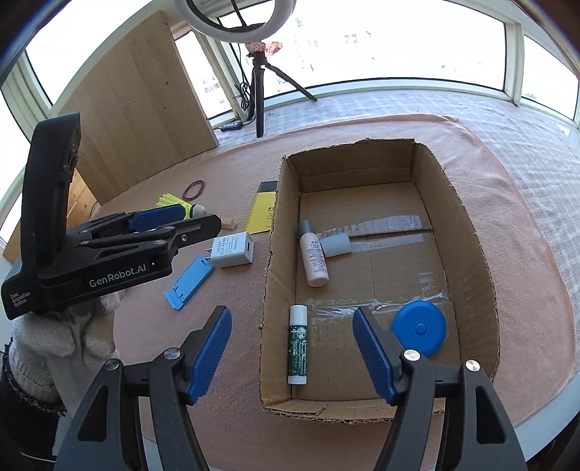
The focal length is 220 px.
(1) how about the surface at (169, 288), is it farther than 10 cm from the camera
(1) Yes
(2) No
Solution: (1) Yes
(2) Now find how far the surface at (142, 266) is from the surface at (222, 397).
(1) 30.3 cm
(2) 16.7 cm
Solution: (2) 16.7 cm
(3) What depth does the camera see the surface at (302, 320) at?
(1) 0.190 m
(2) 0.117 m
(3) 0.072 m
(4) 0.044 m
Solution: (1) 0.190 m
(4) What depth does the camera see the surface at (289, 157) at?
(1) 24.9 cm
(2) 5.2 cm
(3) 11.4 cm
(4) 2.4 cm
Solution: (1) 24.9 cm
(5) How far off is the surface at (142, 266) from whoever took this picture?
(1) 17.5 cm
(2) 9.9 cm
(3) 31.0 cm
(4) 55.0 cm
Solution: (2) 9.9 cm
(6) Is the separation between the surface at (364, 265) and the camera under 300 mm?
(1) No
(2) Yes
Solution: (2) Yes
